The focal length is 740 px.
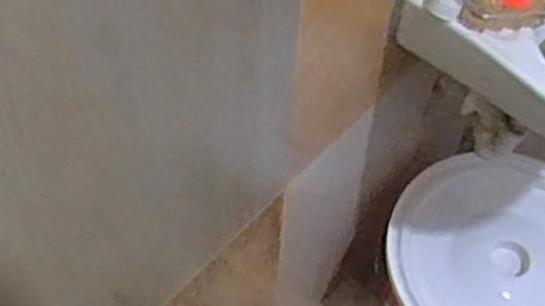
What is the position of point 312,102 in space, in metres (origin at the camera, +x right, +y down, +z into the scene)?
(0.041, -0.052, 0.758)

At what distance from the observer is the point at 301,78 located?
0.72 m

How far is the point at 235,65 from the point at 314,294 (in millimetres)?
902

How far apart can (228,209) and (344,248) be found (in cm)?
54.3

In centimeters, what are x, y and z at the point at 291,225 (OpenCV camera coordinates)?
(3.6, 13.3, 135.5)

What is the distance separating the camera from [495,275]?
117.0 centimetres

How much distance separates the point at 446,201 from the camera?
1283 mm

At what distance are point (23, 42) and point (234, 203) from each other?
1.673 feet

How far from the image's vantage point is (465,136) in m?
1.20

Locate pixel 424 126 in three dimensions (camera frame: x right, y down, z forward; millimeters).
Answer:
(244, -43, 1184)

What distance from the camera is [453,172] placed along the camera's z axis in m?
1.25

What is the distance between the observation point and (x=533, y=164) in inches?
48.93

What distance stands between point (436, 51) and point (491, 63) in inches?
2.24

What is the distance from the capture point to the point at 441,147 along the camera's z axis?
3.996 feet

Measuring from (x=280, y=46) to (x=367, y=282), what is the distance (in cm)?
85.3

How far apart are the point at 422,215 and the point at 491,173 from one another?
0.463 ft

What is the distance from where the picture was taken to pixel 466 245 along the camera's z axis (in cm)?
117.1

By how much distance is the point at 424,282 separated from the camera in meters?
1.15
